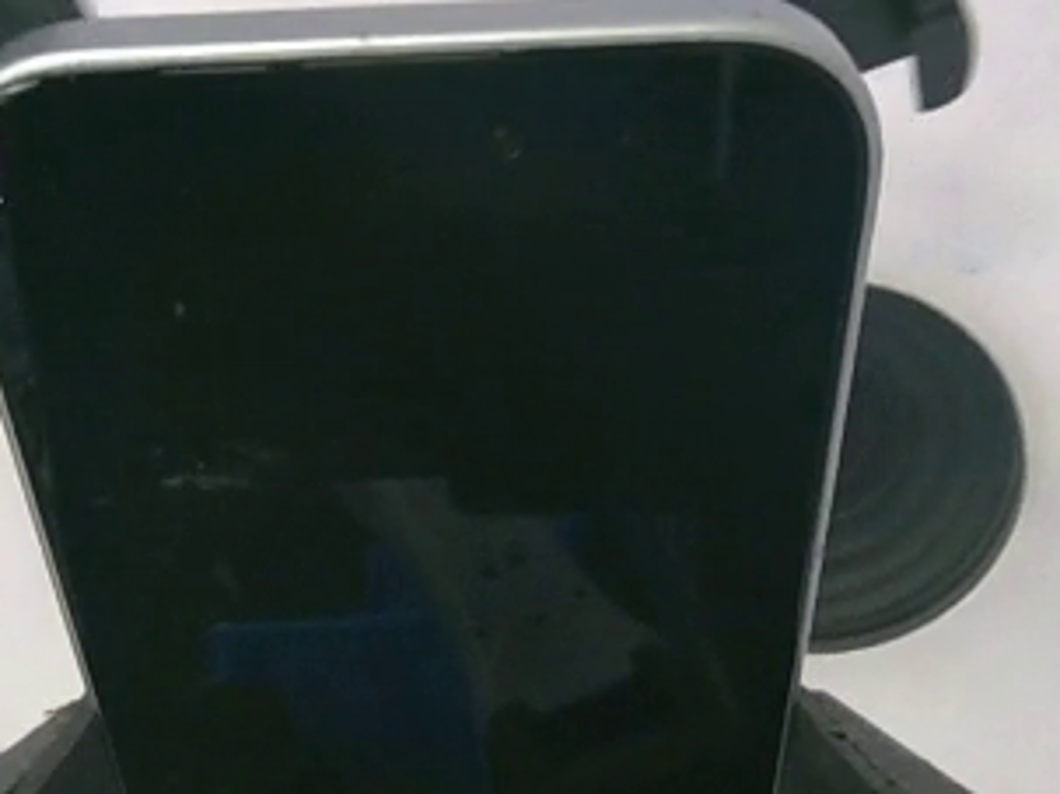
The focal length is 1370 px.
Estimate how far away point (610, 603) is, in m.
0.127
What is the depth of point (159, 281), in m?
0.108
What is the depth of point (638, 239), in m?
0.106
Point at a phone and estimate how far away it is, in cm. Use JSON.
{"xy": [418, 334], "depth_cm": 11.1}
